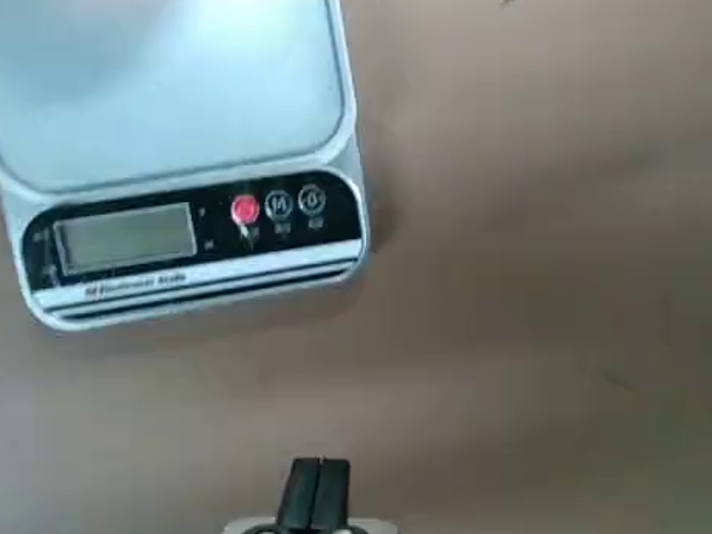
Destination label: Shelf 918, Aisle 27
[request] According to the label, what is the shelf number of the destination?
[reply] The shelf number is 918.
[request] Find the distance between point <249, 369> and the camera. Use millimetres.
[reply] 286 millimeters
[request] how far away is point <420, 264> from the camera in this shot
Use millimetres.
[reply] 300 millimeters
[request] Which one is farther, camera-wise: point <499, 42> or the scale at pixel <153, 104>?
[reply] point <499, 42>
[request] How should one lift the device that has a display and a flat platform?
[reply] Grip its body, not the platform.
[request] From where this photo was taken, how far away is point <627, 422>, in millimetres?
[reply] 328 millimeters
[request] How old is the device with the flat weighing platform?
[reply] The age of the device cannot be determined from the photo.
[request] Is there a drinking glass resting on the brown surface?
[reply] No, there is no drinking glass on the brown surface.
